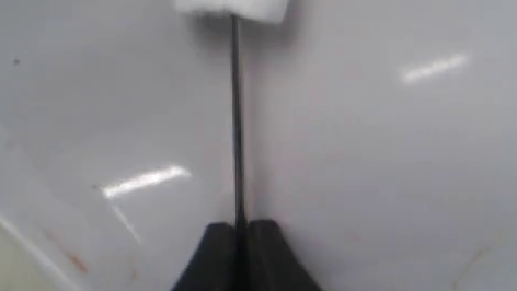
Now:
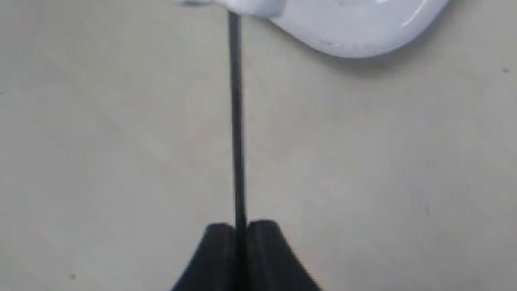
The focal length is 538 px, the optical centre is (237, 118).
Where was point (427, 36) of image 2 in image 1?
out of view
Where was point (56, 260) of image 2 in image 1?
out of view
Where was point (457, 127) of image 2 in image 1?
out of view
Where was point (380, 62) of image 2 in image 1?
out of view
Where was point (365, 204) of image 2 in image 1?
out of view
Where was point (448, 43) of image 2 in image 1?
out of view
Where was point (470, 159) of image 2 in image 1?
out of view
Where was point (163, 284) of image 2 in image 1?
out of view
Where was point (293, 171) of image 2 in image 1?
out of view
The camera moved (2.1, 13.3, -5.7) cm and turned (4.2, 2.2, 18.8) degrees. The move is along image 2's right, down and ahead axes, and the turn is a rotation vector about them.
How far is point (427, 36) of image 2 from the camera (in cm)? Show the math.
Same point in image 1: out of view, so can't triangulate
Estimated depth ≈ 19.3 cm
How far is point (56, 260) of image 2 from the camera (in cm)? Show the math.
Same point in image 1: out of view, so can't triangulate
Estimated depth ≈ 21.8 cm
